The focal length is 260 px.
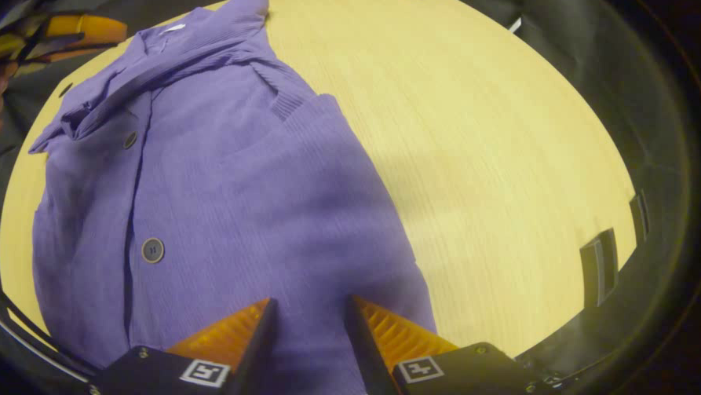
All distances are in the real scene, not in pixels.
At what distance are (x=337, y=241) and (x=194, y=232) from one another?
0.093 m

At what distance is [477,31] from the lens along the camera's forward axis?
0.281m

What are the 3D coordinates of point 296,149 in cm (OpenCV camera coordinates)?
(-3.4, -3.4, 15.3)

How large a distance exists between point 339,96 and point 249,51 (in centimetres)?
12.3

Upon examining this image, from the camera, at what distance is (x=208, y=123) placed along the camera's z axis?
0.176 m

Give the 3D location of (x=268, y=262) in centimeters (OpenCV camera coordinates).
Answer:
(-4.5, 4.2, 13.2)

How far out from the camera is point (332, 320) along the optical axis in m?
0.120

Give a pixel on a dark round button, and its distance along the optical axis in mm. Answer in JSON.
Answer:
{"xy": [152, 250], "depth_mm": 130}

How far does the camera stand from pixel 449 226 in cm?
14.8

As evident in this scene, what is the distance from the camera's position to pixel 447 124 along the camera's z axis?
183mm

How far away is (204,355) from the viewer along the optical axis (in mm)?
67

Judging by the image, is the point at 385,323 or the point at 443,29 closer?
the point at 385,323

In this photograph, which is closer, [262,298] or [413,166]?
[262,298]

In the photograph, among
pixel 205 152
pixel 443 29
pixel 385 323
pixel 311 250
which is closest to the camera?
pixel 385 323

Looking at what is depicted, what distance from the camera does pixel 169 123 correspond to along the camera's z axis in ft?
0.576

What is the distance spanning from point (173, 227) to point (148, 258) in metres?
0.033

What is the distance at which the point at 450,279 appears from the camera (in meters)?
0.135

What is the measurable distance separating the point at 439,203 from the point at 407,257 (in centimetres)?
4.6
